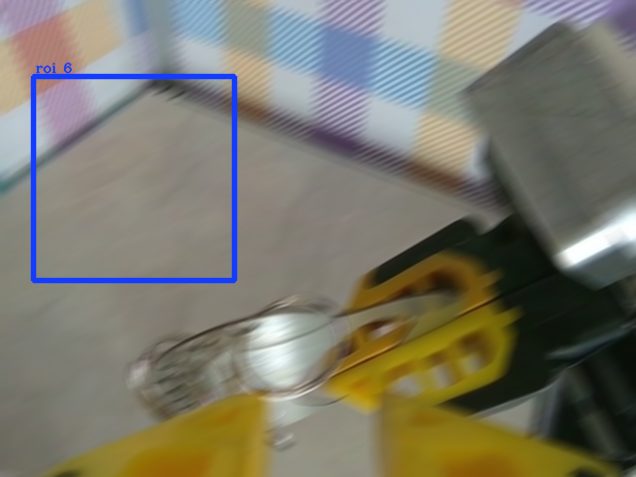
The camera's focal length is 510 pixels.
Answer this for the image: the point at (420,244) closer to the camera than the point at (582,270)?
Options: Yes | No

No

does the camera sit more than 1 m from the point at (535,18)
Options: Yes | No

No

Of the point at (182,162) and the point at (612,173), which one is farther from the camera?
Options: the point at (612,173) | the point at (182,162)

the point at (182,162)

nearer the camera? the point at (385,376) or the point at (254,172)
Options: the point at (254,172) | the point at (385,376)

the point at (385,376)

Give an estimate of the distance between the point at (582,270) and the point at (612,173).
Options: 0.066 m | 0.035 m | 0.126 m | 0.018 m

0.018 m

